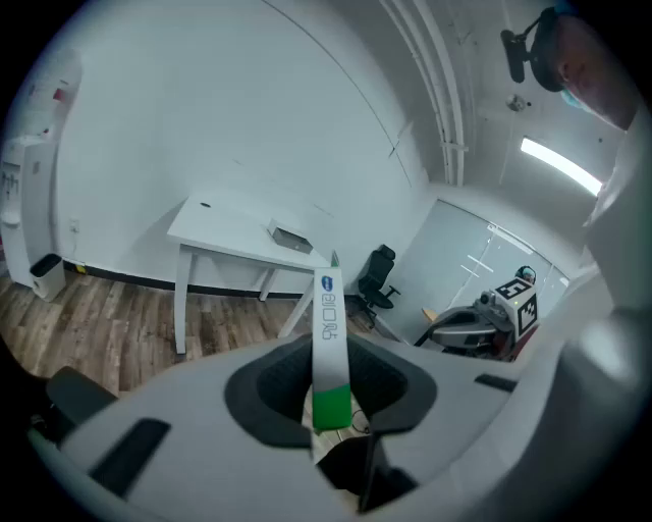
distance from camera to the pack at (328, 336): 0.10 metres
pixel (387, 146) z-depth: 1.34 metres
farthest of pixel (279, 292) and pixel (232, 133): pixel (279, 292)
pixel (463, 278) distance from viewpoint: 1.85 metres
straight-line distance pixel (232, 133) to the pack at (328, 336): 1.06 metres
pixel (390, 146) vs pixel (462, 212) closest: pixel (390, 146)
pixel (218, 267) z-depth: 1.02 metres
